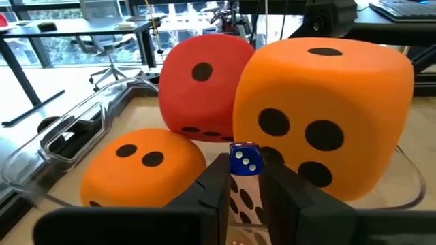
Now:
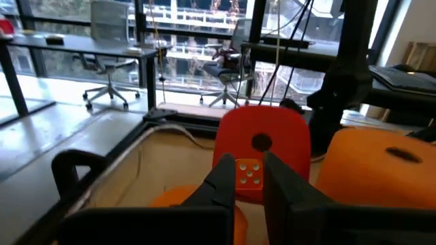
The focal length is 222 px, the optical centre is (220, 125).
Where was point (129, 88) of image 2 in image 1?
[132, 67]
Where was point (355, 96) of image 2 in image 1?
[337, 26]
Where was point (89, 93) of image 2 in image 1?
[94, 77]
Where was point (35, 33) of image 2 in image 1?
[29, 22]
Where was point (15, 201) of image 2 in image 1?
hidden
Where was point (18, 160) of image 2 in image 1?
hidden
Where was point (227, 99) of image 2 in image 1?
hidden
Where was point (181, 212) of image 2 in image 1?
on the gripper
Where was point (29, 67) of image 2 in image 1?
[34, 59]
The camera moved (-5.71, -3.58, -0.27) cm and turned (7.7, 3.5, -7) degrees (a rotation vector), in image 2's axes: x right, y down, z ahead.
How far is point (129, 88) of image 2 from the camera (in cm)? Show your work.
In image 1: (132, 67)
Lens distortion: small
Corrected for the turn = (132, 67) rotated by (-7.7, -3.5, 7) degrees = (125, 86)
Parallax in x = 125 - 129 = -4 px, too small to triangulate
Estimated depth ≈ 305.3 cm
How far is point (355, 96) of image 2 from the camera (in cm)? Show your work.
In image 1: (337, 26)
Lens distortion: small
Corrected for the turn = (337, 26) rotated by (-7.7, -3.5, 7) degrees = (324, 75)
Parallax in x = 324 - 355 = -31 px
Pixels from centre = 324 - 220 = 104 px
Depth = (focal length × move right - pixels from centre × move ahead) / parallax = (222 × (-5.71) - 104 × (-0.27)) / (-31) = (-1267.62 - (-28.08)) / (-31) = -1239.54 / (-31) = 40.0 cm
